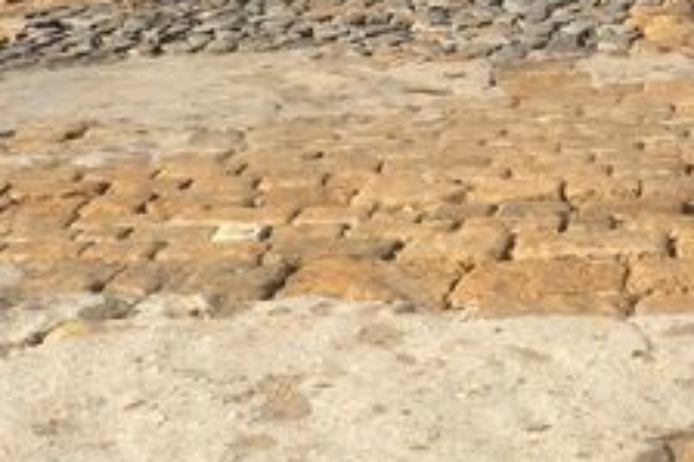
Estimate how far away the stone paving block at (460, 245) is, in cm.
550.8
